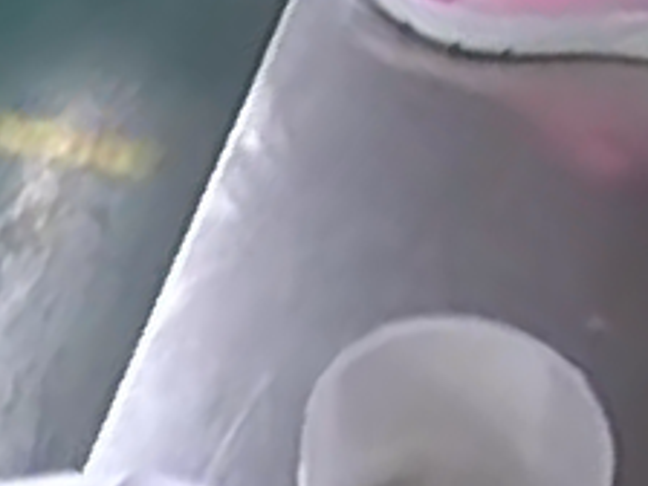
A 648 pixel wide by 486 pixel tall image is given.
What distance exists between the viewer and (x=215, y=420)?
66.9 cm

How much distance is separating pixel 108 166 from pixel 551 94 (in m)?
0.18

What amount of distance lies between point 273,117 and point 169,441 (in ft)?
0.50

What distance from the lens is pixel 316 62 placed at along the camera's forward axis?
2.547 ft

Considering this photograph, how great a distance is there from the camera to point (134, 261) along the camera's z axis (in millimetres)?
746

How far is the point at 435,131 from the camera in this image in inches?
30.18

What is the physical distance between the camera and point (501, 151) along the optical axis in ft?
2.54

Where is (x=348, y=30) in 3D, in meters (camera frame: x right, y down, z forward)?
(0.010, -0.088, 0.789)

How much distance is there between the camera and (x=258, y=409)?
67.1 centimetres

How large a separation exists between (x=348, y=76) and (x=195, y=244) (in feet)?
0.34

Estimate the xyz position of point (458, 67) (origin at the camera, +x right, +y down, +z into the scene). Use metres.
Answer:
(0.054, -0.072, 0.780)

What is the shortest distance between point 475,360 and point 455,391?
0.02 metres

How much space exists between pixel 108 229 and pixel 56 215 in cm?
2.4

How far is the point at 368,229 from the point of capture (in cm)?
72.2

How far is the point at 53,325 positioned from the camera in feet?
2.40

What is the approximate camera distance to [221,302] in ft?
2.30

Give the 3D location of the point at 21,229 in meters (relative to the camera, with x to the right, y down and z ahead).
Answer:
(-0.123, -0.005, 0.760)
